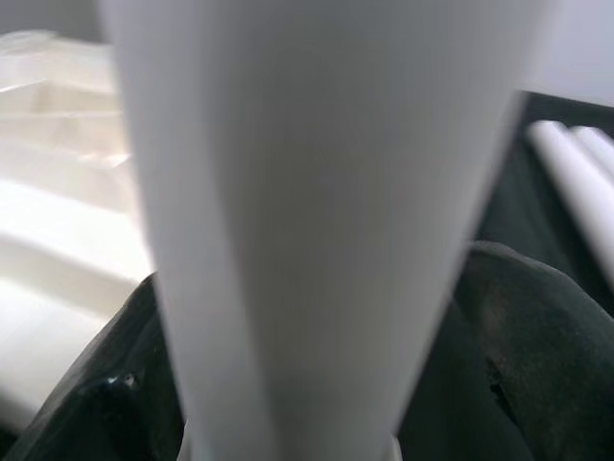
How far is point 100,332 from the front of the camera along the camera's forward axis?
68 millimetres

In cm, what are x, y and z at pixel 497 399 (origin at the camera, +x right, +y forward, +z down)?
(4.3, 8.7, 4.0)

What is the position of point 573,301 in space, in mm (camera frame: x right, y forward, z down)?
(44, 63, 13)

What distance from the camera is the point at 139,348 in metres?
0.06

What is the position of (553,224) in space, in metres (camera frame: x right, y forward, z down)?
(0.150, 0.233, 0.000)

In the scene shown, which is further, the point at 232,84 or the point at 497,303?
the point at 497,303

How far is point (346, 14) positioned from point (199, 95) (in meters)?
0.02

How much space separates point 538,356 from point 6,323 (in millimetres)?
176

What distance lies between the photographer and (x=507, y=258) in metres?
0.07

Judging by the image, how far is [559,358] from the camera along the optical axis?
60 mm

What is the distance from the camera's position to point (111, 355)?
0.06 metres

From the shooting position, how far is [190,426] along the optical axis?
6.9 cm

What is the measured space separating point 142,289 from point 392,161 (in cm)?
5.1

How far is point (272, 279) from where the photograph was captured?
57 mm

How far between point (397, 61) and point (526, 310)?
47 mm

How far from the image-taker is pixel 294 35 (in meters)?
0.05

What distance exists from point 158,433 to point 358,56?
65mm

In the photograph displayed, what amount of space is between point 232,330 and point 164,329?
0.043ft

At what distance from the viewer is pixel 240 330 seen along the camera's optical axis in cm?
6.0
